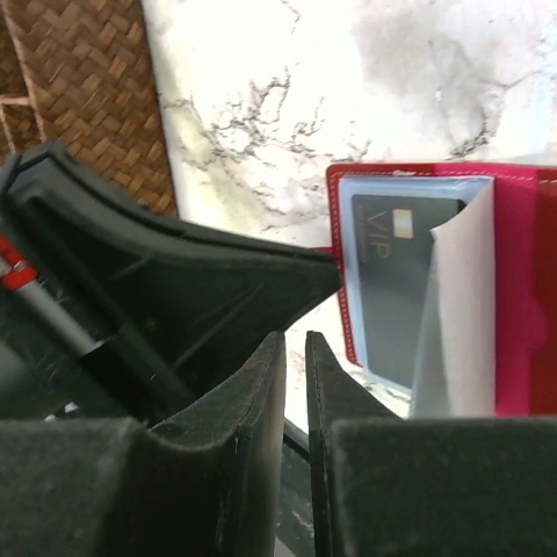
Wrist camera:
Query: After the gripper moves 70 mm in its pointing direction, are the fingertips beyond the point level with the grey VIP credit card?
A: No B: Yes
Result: B
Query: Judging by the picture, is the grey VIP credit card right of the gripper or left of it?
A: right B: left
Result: A
